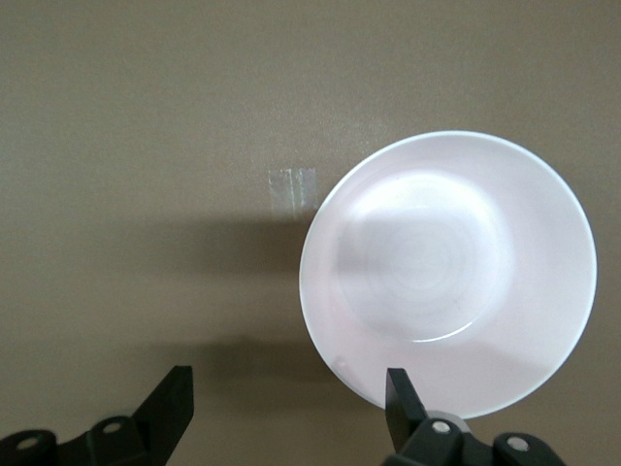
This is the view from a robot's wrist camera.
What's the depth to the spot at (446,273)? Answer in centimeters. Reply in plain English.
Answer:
It's 18.9 cm away.
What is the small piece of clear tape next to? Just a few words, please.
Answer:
Next to the white bowl
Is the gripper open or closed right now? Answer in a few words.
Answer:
Open, fingers apart
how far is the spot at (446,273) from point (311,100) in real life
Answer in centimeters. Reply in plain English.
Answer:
Best guess: 10.9 cm.
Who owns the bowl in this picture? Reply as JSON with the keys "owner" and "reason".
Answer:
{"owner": null, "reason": "The photo can't show who owns the bowl."}
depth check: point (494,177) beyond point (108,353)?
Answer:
no
